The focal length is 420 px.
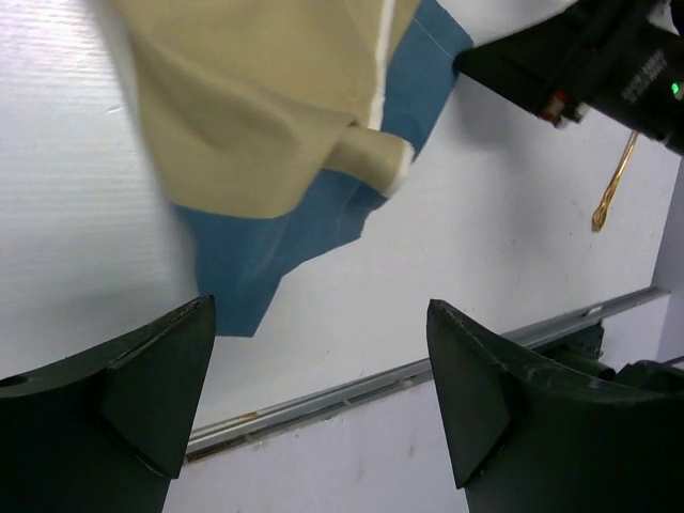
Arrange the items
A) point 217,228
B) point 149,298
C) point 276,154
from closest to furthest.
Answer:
point 276,154
point 217,228
point 149,298

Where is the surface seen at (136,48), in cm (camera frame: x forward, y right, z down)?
(21.6, -10.3, -11.0)

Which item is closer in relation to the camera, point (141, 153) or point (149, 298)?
point (141, 153)

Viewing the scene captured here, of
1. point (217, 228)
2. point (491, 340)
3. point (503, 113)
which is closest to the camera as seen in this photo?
point (491, 340)

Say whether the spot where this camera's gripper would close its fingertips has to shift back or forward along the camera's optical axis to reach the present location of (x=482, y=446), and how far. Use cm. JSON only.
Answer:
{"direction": "back", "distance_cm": 5.8}

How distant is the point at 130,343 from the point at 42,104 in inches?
7.41

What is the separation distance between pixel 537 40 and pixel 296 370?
304 mm

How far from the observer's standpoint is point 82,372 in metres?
0.081

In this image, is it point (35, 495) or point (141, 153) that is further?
point (141, 153)

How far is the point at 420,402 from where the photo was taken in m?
0.428

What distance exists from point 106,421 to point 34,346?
21.4 cm

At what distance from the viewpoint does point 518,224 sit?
43.8 cm

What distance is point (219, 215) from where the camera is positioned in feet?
0.735

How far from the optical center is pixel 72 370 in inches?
3.26

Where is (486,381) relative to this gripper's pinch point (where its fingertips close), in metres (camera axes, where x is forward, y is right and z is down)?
(-0.061, 0.038, 0.009)

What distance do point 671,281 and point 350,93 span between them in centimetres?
65.7

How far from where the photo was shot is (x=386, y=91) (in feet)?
1.029

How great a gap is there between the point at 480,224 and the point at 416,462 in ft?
0.860

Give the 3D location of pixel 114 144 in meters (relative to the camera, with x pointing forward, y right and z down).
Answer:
(0.239, -0.126, -0.066)

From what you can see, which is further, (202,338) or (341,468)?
(341,468)

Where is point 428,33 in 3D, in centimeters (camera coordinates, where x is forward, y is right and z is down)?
(31.8, 7.2, -17.3)

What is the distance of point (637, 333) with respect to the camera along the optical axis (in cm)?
64.2

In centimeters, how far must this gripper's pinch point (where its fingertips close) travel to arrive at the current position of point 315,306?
19.1

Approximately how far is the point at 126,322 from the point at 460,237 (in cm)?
29.2

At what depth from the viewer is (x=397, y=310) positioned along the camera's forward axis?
385 millimetres

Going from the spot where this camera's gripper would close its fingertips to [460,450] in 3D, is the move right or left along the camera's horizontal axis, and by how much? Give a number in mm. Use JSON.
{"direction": "right", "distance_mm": 38}

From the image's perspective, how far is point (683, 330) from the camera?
25.77 inches
